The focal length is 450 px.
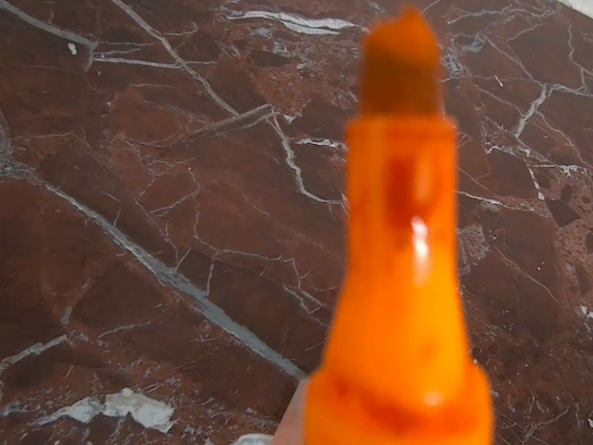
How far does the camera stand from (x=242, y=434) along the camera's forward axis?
0.782 ft

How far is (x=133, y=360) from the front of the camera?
249 millimetres

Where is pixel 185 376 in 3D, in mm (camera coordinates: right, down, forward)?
(-53, 73, 248)

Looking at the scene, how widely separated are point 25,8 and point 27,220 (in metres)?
0.145

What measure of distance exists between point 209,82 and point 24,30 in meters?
0.110

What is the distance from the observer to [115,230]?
0.277m

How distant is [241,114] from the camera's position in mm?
323

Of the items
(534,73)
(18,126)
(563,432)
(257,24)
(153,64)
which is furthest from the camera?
(534,73)

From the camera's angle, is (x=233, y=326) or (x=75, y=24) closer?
(x=233, y=326)

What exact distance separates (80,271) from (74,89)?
0.372 ft

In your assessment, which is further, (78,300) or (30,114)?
(30,114)

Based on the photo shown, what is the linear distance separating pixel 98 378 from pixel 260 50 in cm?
22.7

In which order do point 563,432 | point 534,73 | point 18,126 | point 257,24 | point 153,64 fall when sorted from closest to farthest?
point 563,432 → point 18,126 → point 153,64 → point 257,24 → point 534,73

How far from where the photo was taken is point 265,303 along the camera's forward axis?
26.8 centimetres

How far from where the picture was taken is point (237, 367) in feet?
0.826

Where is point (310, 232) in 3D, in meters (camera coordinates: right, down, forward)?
(0.012, 0.006, 0.291)

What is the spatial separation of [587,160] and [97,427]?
393 mm

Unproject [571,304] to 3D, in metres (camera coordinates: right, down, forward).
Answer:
(0.199, 0.056, 0.291)

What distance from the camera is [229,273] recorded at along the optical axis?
274 mm

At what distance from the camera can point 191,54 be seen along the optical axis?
33.9cm

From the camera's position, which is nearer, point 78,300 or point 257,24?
point 78,300

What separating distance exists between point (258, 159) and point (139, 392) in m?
0.143

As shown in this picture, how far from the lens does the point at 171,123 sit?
31.2 cm
